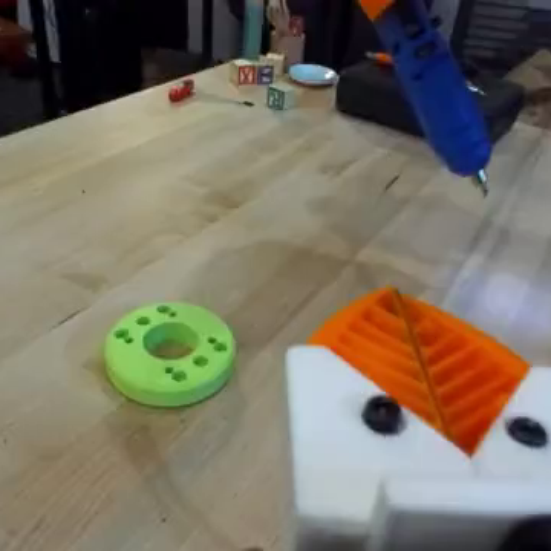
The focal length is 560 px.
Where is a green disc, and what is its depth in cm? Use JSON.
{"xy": [169, 349], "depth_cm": 39.9}
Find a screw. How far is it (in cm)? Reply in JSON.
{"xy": [380, 412], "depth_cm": 11.3}
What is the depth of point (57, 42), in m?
2.567
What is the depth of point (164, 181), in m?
0.617
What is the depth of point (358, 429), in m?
0.110
